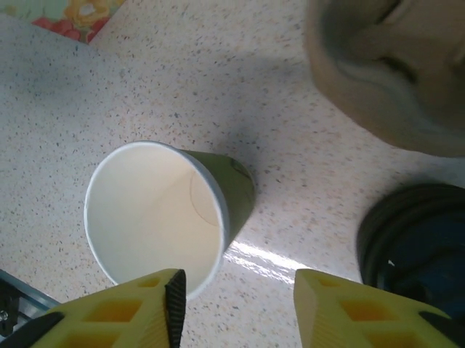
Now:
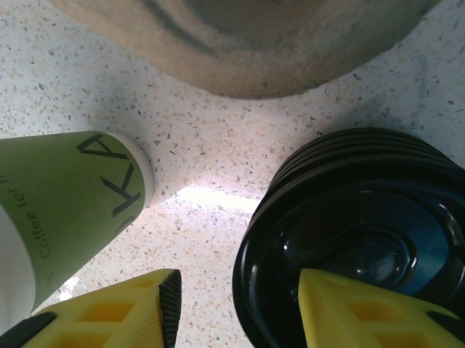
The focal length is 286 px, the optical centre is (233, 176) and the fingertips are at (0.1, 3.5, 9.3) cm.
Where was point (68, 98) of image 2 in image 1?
[198, 127]
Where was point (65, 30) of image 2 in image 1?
[213, 81]
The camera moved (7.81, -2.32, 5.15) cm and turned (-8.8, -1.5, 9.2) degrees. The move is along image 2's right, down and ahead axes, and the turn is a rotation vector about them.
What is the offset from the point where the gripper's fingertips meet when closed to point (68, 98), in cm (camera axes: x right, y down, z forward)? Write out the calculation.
Same point in image 1: (198, 127)
Lens distortion: small
Corrected for the turn = (198, 127) rotated by (8.8, 1.5, -9.2) degrees = (193, 87)
Disparity in x = 193 - 68 = 125 px
Pixels from centre = 193 - 233 = -40 px
Depth = (focal length * move right - pixels from centre * move ahead) / disparity = (286 * 7.81 - (-40) * 5.15) / 125 = (2233.66 - (-206)) / 125 = 2439.66 / 125 = 19.5 cm
Right of the camera: about -11.4 cm
Down from the camera: about -5.4 cm
From the fingertips = (right, down, depth) - fingertips = (-11.4, -5.4, 19.5) - (0.1, 3.5, 9.3) = (-11.5, -8.9, 10.2) cm
If I closed now, would that point be between the fingertips? no
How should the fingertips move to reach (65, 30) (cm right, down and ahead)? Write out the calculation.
Same point in image 1: (213, 81)
Lens distortion: small
Corrected for the turn = (213, 81) rotated by (8.8, 1.5, -9.2) degrees = (200, 34)
Disparity in x = 200 - 65 = 135 px
Pixels from centre = 200 - 233 = -33 px
Depth = (focal length * move right - pixels from centre * move ahead) / disparity = (286 * 7.81 - (-33) * 5.15) / 135 = (2233.66 - (-169.95)) / 135 = 2403.61 / 135 = 17.8 cm
Right of the camera: about -10.6 cm
Down from the camera: about -9.3 cm
From the fingertips = (right, down, depth) - fingertips = (-10.6, -9.3, 17.8) - (0.1, 3.5, 9.3) = (-10.7, -12.8, 8.5) cm
If I closed now, would that point be between the fingertips? no
